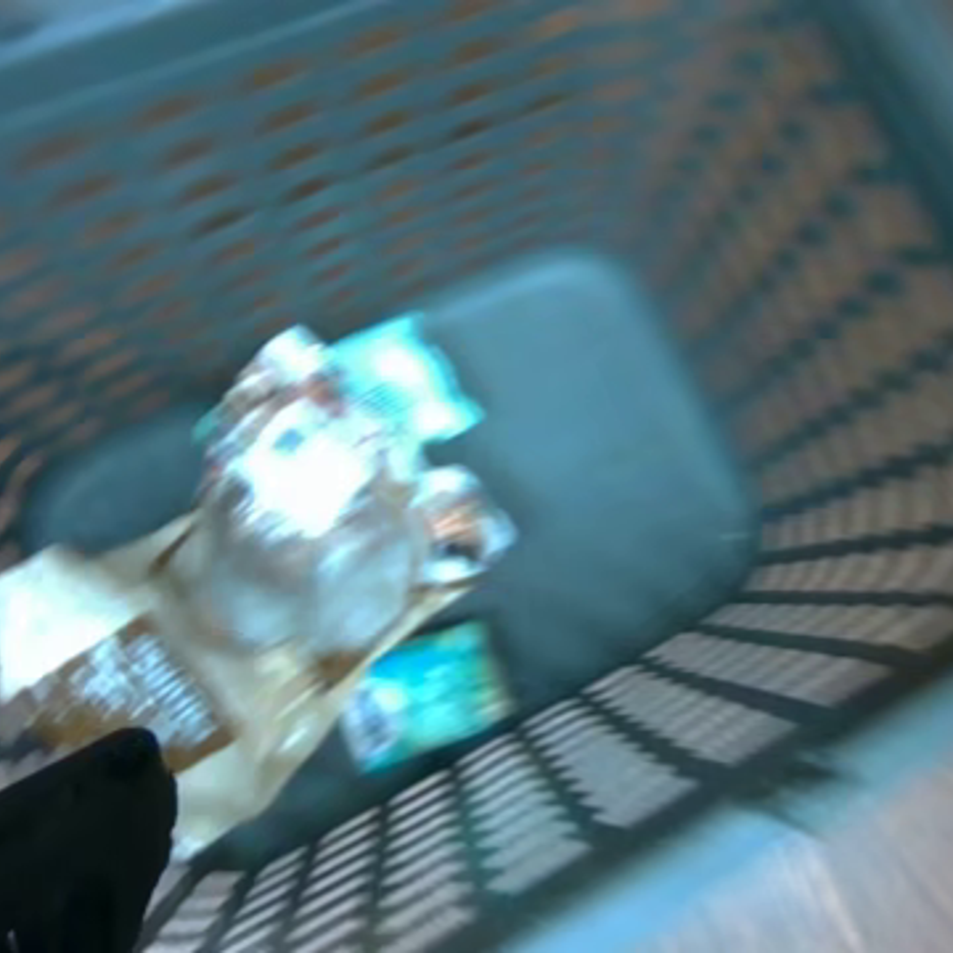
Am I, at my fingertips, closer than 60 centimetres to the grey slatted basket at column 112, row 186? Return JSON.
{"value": true}
